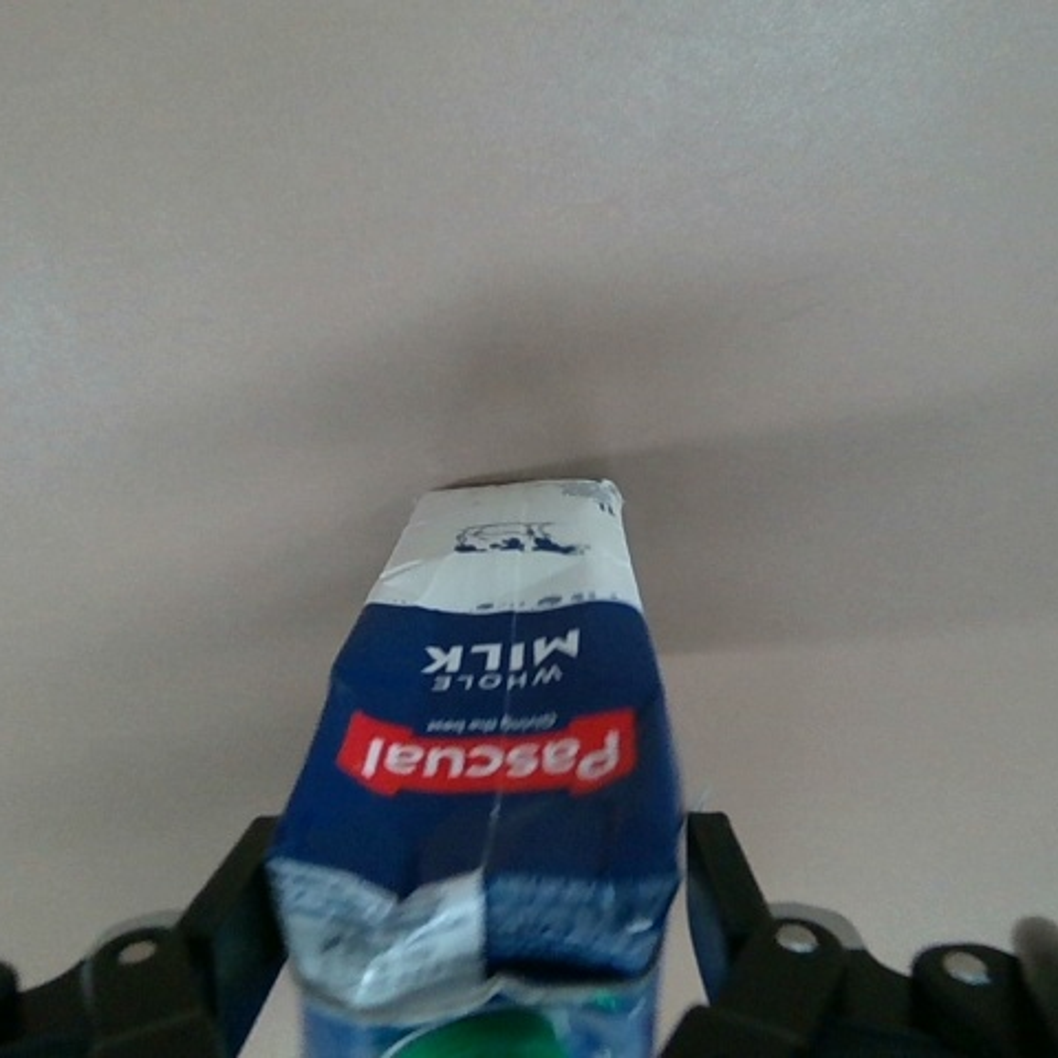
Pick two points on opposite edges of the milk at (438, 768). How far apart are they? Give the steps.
Actual span ≈ 6.2 cm
Edges: (303, 768), (675, 768)
Span in the image = 675 - 303 = 372 px
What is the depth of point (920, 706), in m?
0.33
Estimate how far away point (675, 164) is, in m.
0.27
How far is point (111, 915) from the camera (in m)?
0.43
